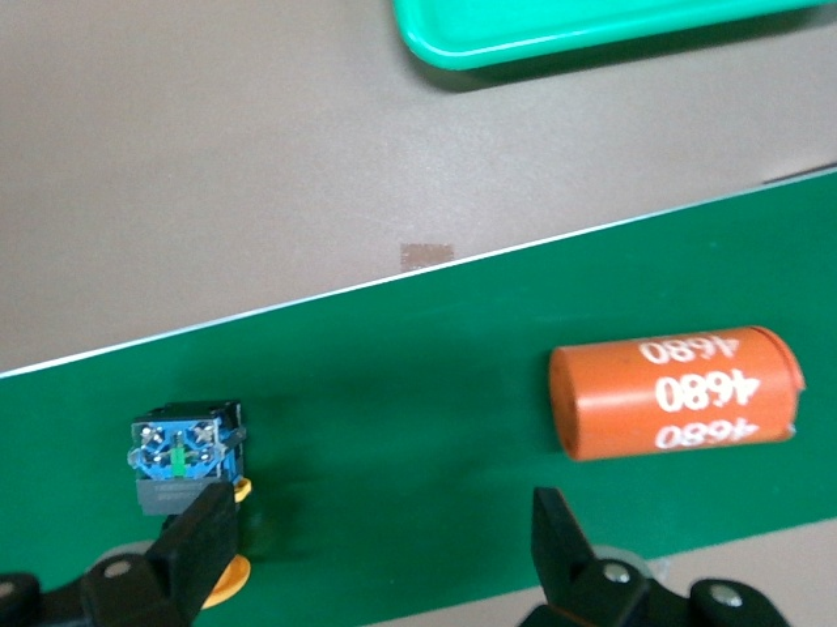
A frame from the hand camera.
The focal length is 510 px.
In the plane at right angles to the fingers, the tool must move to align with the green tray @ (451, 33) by 2.8 centimeters to the right and 19.6 centimeters up.
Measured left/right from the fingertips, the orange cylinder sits 11.7 centimeters to the right.
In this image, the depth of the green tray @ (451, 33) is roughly 26.6 centimeters.
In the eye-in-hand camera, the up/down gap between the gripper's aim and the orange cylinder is 3.1 centimeters up.
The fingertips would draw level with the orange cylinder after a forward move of 2.1 centimeters.
